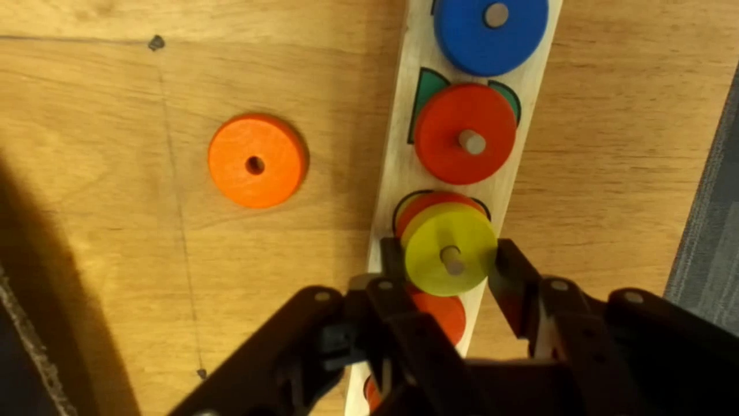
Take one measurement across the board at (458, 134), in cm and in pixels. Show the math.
True size ≈ 5.2 cm
Opposite edges: (388, 124), (523, 145)
Size in the image = √((523 − 388)² + (145 − 124)²) = 137 px
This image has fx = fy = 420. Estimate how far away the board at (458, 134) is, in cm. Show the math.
Distance from the camera = focal length × true size / size in the image = 420 × 5.2 / 137 = 15.9 cm
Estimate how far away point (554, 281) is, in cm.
12.9
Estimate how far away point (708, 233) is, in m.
1.192
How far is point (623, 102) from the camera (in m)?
0.177
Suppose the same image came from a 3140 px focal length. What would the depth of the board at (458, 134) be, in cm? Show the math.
Distance from the camera = focal length × true size / size in the image = 3140 × 5.2 / 137 = 119.2 cm
